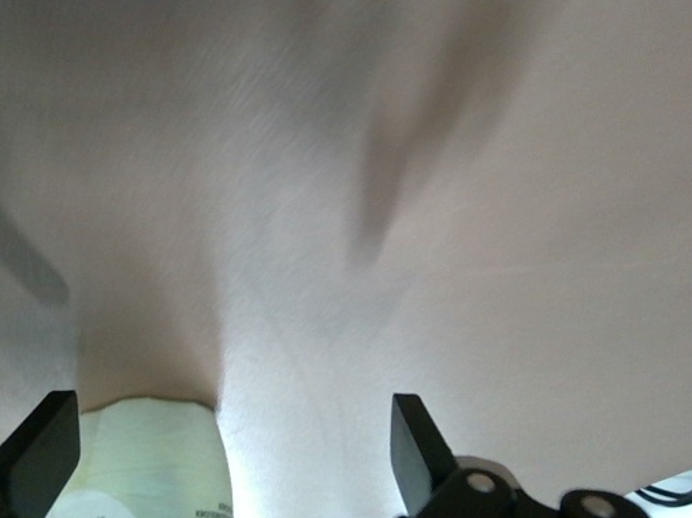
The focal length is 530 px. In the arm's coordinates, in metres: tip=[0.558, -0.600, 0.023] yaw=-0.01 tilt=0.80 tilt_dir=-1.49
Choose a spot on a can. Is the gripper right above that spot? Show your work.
Can: pixel (153, 476)
Where the gripper would land: (229, 335)
Offset right in the image ≈ -0.032 m
Offset up in the image ≈ -0.036 m
Image right, in the arm's axes = (cos(yaw), sin(yaw)) = (cos(-0.01), sin(-0.01)) = (1.000, -0.010)
Image up, in the arm's axes = (-sin(yaw), cos(yaw)) = (0.010, 1.000)
Move = offset right × image right + offset up × image up = -0.032 × (1.000, -0.010) + (-0.036) × (0.010, 1.000) = (-0.032, -0.036) m
Goal = tip + move = (0.558, -0.600) + (-0.032, -0.036) = (0.526, -0.636) m
Distance to move = √((-0.032)² + (-0.036)²) = 0.048 m
Lined up (within 0.02 m)? 0.048 ≥ 0.02, so no
